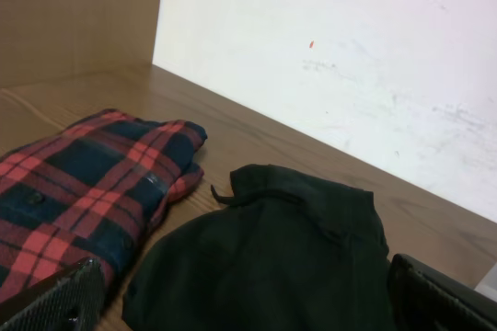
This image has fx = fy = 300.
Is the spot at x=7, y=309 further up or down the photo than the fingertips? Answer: Down.
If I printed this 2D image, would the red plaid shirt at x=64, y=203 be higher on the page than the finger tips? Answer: Yep.
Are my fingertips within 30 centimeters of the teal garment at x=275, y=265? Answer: Yep.
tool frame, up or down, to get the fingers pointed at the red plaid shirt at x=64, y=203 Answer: Down.
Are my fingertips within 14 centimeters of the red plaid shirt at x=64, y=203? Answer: Nope.
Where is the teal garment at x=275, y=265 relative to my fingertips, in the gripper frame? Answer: 3.1 centimeters to the right / 11.3 centimeters down / 11.8 centimeters forward.
